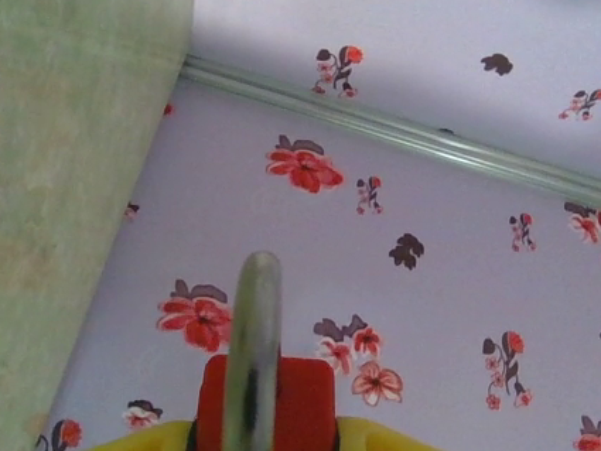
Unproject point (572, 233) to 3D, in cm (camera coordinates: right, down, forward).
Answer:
(41.9, 1.4, 89.7)

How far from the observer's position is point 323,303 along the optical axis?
0.757m

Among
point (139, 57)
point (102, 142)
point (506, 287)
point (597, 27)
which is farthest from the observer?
point (506, 287)

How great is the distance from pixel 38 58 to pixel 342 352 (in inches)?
21.38

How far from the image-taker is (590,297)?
2.827 feet

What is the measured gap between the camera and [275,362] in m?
0.071

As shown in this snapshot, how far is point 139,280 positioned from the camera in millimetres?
706

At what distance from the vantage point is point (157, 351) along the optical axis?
0.677 metres

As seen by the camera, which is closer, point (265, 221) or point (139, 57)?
point (139, 57)

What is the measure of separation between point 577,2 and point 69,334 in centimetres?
66.9

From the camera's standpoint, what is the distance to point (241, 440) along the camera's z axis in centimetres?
6.4

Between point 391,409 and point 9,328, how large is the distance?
0.501 m

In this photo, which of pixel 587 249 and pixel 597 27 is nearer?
pixel 597 27

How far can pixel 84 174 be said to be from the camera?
464mm

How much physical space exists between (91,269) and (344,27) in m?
0.443

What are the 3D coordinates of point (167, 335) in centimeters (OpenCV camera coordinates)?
(-16.8, 13.9, 68.7)

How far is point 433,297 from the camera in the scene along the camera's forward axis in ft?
2.625

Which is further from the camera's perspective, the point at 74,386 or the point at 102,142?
the point at 74,386

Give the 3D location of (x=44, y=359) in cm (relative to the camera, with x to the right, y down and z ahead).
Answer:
(-23.9, 12.5, 49.5)

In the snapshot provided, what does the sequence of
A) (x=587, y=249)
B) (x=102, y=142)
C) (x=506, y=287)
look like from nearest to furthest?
(x=102, y=142) → (x=506, y=287) → (x=587, y=249)

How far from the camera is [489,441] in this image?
74.0cm

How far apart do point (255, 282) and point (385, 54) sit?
0.738 m

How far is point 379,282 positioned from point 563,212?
0.339 m
